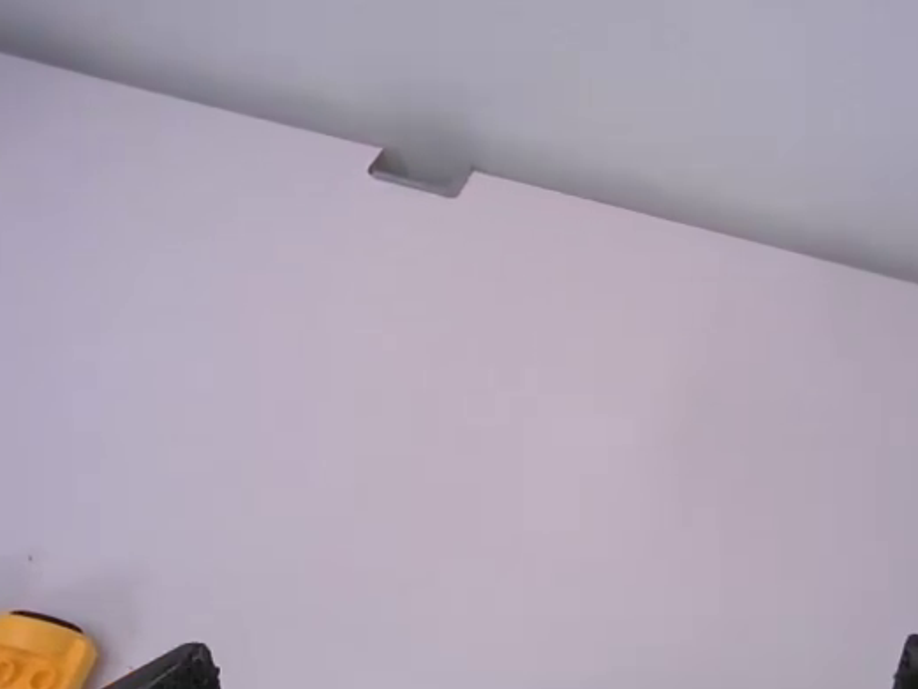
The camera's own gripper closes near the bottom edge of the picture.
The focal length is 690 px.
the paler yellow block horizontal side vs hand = left
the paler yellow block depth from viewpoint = 25.6 cm
